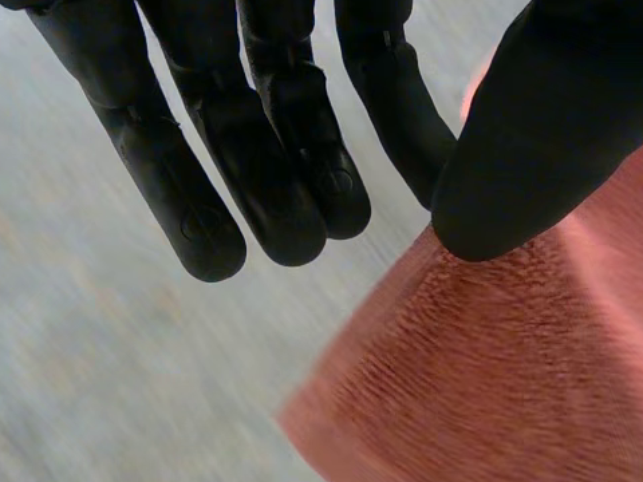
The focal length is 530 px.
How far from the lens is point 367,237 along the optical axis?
0.659 m

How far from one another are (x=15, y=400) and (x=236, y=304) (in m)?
0.263

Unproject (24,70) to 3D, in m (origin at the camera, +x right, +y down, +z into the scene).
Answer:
(-0.338, -0.194, 0.630)

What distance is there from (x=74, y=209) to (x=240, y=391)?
284 mm

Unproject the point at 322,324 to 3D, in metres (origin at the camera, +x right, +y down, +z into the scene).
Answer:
(0.001, 0.102, 0.636)

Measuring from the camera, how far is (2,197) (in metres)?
0.615

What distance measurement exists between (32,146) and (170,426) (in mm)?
357

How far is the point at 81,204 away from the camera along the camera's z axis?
24.51 inches

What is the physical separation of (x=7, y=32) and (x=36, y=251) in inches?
9.92

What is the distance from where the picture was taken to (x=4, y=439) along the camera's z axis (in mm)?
586

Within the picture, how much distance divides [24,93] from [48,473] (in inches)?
16.96

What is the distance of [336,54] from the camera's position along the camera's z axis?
26.65 inches

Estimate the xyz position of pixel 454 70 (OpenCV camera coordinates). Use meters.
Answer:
(0.176, -0.225, 0.695)

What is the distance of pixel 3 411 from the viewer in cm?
58.9

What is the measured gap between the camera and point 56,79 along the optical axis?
2.076 ft

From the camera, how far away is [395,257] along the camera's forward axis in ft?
2.163

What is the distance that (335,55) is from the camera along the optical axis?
2.221 ft

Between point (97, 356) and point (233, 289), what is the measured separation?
0.170m
